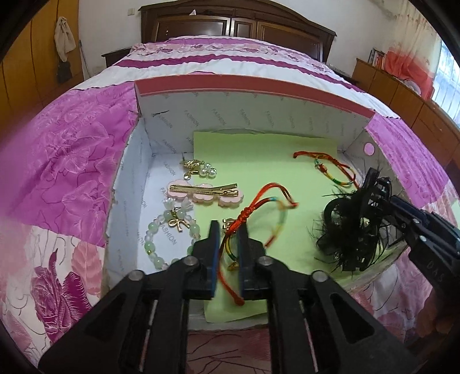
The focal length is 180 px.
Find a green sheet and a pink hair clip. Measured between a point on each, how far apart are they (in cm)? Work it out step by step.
Green sheet: pixel (248, 160), depth ≈ 18.5 cm
Pink hair clip: pixel (229, 195), depth ≈ 14.8 cm
Difference across the image ≈ 4.0 cm
Depth difference = 18.5 - 14.8 = 3.7 cm
Distance = √(difference across the image² + depth difference²) = √(4.0² + 3.7²) = 5.4 cm
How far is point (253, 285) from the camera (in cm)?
6.6
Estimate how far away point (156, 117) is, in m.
0.146
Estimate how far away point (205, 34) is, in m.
1.186
